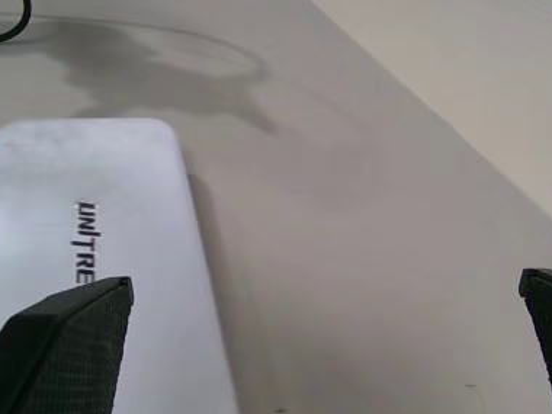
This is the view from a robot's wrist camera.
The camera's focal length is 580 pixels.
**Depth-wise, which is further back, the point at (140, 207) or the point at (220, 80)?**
The point at (220, 80) is farther.

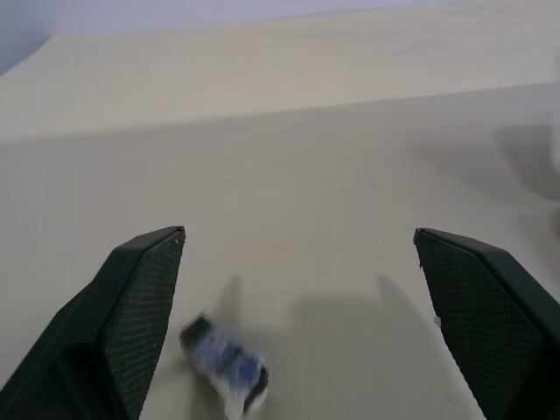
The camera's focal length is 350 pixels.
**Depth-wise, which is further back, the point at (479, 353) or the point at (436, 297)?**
The point at (436, 297) is farther.

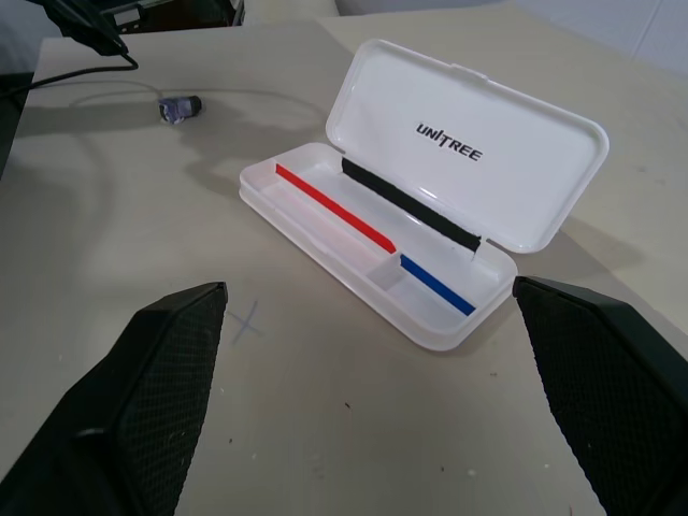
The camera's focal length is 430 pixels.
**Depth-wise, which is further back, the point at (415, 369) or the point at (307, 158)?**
The point at (307, 158) is farther.

